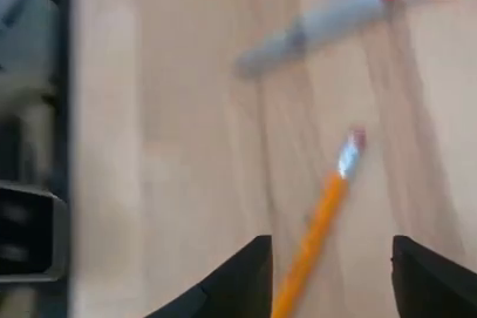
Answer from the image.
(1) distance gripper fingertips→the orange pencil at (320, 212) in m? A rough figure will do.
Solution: 0.05 m
